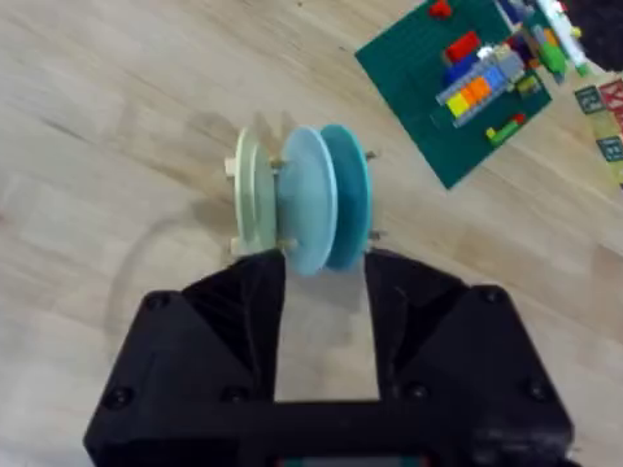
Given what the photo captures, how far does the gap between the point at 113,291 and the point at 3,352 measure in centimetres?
8.9

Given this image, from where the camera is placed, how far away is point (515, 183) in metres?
0.49

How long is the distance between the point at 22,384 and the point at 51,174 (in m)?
0.16

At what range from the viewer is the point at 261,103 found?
0.42 m

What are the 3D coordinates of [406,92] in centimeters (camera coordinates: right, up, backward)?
(9.1, 13.5, -45.0)

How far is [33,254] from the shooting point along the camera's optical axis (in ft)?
1.22

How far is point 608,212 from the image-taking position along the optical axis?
1.717 ft

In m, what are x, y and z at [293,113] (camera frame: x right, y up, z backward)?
(-0.016, 0.108, -0.425)

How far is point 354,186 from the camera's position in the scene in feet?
1.05

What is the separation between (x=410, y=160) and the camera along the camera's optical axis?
0.46 m

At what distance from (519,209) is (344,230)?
0.25 m

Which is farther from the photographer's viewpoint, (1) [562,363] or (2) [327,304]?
(1) [562,363]

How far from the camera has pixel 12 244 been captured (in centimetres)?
36.8

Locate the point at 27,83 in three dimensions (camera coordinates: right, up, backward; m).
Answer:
(-0.218, 0.116, -0.368)

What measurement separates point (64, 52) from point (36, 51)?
0.02m

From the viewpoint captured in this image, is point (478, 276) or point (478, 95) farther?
point (478, 276)

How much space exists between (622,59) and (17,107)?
79.41 inches

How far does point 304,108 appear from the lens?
0.43m

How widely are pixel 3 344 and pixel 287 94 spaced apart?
0.997ft

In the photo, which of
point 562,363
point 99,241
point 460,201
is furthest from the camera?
point 562,363

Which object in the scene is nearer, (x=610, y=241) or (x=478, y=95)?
(x=478, y=95)

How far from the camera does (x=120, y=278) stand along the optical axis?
0.39 m

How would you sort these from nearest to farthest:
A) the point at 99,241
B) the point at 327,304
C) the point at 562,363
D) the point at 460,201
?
the point at 99,241
the point at 327,304
the point at 460,201
the point at 562,363
